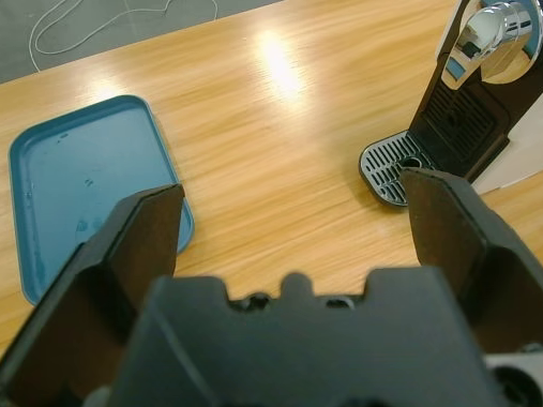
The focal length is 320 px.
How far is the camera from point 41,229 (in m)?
0.352

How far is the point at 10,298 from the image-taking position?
1.045ft

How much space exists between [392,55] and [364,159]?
20.5 centimetres

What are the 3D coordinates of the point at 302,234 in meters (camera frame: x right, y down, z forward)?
(0.033, 0.032, 0.329)

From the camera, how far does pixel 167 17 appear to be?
1.698m

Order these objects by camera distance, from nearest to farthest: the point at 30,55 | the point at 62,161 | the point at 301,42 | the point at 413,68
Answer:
the point at 62,161 < the point at 413,68 < the point at 301,42 < the point at 30,55

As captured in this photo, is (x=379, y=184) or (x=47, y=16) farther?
(x=47, y=16)

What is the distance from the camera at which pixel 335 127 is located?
0.390 m

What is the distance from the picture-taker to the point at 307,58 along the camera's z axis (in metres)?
0.449

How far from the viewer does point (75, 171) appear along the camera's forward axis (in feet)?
1.254

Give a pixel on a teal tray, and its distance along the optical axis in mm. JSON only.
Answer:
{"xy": [72, 190], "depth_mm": 371}

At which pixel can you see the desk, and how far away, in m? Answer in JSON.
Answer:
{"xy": [281, 146], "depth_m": 0.383}

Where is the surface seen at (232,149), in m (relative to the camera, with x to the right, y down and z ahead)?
(-0.046, -0.065, 0.386)

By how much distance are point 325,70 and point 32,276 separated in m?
0.418

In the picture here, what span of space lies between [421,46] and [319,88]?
16.8 cm

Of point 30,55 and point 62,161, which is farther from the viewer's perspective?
point 30,55

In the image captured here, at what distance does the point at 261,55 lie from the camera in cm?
45.8

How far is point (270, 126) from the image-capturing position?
0.397m

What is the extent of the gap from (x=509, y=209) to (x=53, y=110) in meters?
0.563
